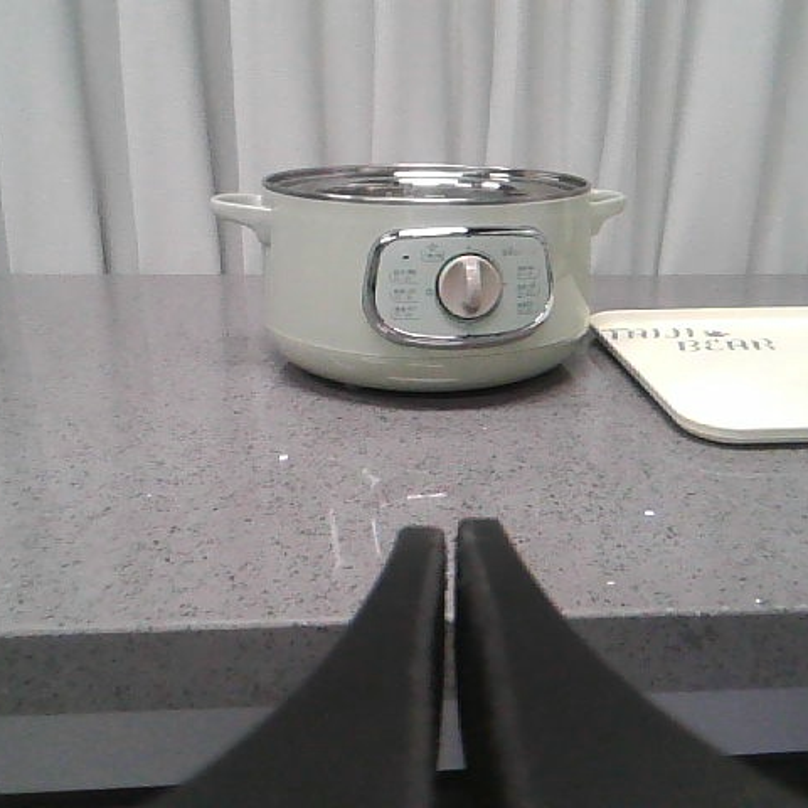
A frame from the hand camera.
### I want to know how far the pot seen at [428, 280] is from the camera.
509 mm.

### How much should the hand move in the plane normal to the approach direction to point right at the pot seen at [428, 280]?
3 mm left / 65 mm down.

